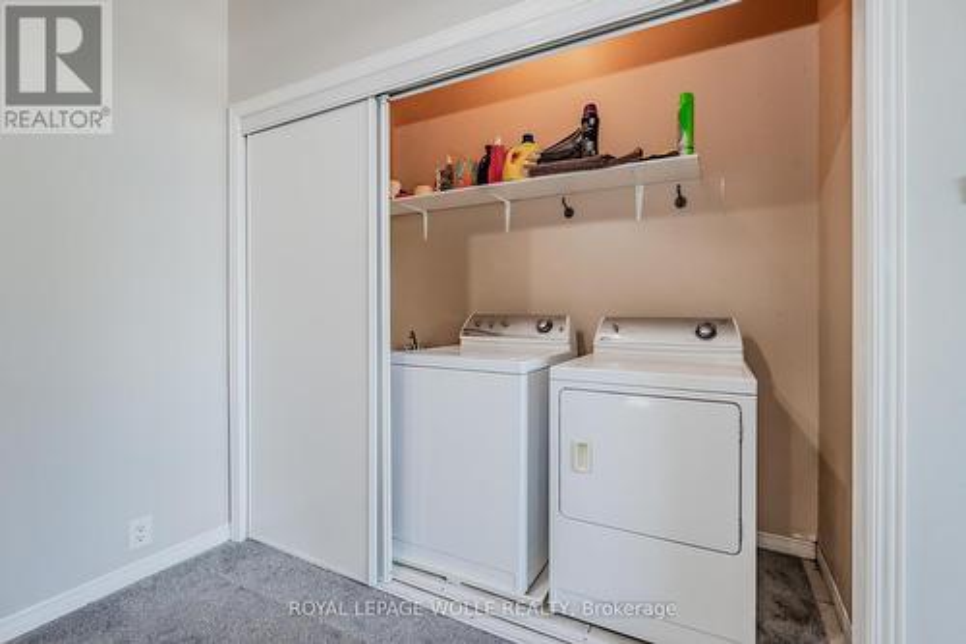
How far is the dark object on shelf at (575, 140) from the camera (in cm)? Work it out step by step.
Opposite edges: (596, 104), (541, 163)
Real span ≈ 38.5 cm
Span in the image = sqrt((596 - 541)^2 + (163 - 104)^2) = 81 px
Focal length ≈ 450 px
Distance from the camera = focal length * real span / span in the image = 450 * 38.5 / 81 = 213.9 cm
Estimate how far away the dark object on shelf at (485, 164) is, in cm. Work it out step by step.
Opposite edges: (485, 145), (482, 185)
Real span ≈ 21.2 cm
Span in the image = sqrt((485 - 482)^2 + (185 - 145)^2) = 40 px
Distance from the camera = focal length * real span / span in the image = 450 * 21.2 / 40 = 238.5 cm
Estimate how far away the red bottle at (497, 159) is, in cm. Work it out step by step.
Opposite edges: (500, 140), (494, 183)
Real span ≈ 22.6 cm
Span in the image = sqrt((500 - 494)^2 + (183 - 140)^2) = 43 px
Distance from the camera = focal length * real span / span in the image = 450 * 22.6 / 43 = 236.5 cm
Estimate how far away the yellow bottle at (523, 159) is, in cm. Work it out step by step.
Opposite edges: (529, 132), (516, 180)
Real span ≈ 24.9 cm
Span in the image = sqrt((529 - 516)^2 + (180 - 132)^2) = 50 px
Distance from the camera = focal length * real span / span in the image = 450 * 24.9 / 50 = 224.1 cm
